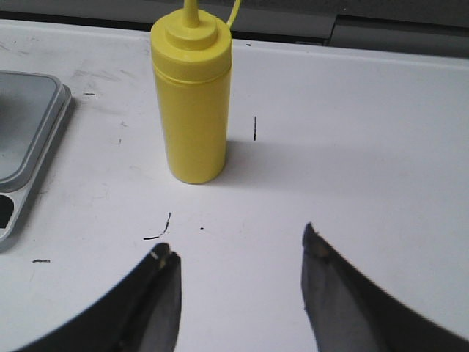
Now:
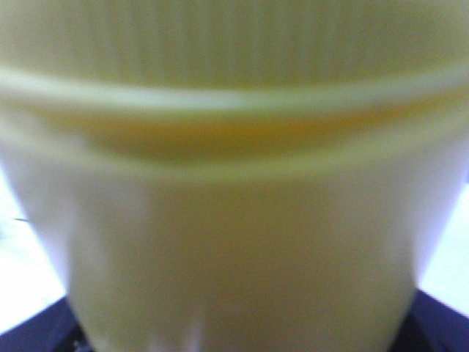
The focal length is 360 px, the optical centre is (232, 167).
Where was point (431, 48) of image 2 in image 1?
out of view
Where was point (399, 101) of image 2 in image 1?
out of view
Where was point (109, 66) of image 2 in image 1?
out of view
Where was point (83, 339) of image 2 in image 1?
on the gripper
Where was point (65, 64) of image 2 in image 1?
out of view
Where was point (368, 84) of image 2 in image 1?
out of view
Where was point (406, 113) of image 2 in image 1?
out of view
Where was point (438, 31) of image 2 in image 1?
out of view
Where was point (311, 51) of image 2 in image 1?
out of view
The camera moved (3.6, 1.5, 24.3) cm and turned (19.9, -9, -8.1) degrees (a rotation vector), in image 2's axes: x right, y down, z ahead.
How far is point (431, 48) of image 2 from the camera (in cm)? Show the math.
In image 1: out of view, so can't triangulate
Depth by eye ≈ 41.3 cm
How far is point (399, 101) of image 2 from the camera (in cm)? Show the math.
In image 1: out of view, so can't triangulate
Depth by eye ≈ 39.5 cm
